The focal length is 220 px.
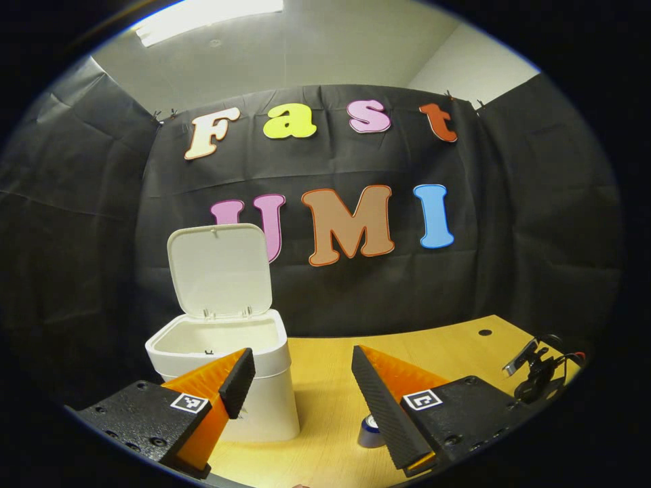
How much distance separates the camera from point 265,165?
0.76 metres

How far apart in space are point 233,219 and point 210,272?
45.5cm

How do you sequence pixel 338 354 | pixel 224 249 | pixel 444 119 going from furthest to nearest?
pixel 444 119 → pixel 338 354 → pixel 224 249

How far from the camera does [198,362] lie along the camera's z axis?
0.19 meters

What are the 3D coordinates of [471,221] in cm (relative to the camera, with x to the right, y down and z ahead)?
(59.5, -10.4, 71.8)

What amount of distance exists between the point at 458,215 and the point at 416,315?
1.550 ft

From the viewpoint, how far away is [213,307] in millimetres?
364

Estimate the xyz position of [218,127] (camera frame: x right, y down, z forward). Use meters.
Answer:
(-0.482, -0.628, 0.768)

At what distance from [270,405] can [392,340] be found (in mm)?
548

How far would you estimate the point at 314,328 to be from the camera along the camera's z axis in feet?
2.53

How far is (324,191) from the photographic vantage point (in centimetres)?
71.6

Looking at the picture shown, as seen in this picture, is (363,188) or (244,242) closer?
(244,242)

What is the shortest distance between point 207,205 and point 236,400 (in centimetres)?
85.7

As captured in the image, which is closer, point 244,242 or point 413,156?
point 244,242

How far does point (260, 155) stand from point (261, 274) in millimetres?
619

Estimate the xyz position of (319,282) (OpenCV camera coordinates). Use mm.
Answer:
(-19, 156, 755)

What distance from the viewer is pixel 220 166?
0.76 metres

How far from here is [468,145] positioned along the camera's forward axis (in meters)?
0.68

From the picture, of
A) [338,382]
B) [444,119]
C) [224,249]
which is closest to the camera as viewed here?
[224,249]

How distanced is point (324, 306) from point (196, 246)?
54.9 centimetres

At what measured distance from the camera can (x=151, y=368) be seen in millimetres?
590

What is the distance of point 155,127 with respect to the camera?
28.28 inches

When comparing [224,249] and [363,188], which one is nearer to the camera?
[224,249]
